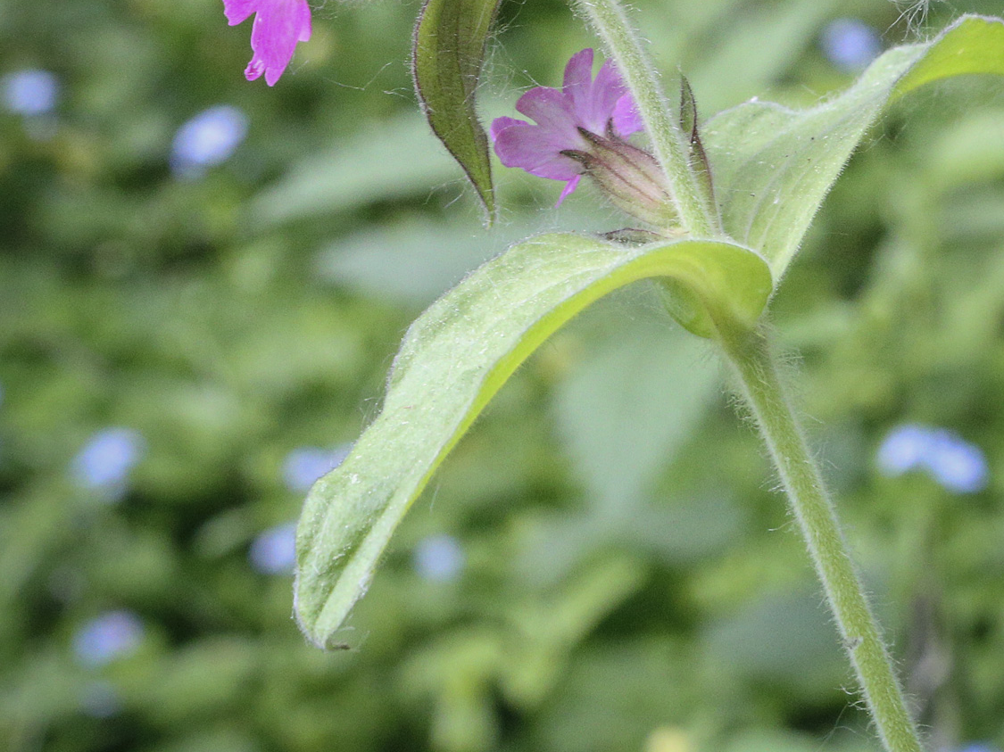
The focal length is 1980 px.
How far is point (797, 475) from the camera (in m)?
0.194
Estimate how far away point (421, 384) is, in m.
0.179
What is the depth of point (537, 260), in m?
0.190
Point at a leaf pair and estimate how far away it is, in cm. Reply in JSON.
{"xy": [591, 269], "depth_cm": 18.5}
